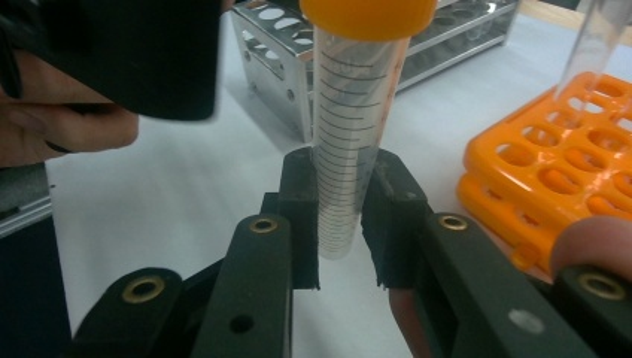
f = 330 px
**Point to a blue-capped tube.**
I can't answer that: there isn't a blue-capped tube in the photo.

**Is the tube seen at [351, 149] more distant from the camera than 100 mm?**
no

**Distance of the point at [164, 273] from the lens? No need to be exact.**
Maybe 61 mm.

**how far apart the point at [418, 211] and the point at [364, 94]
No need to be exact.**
Straight line: 31 mm.

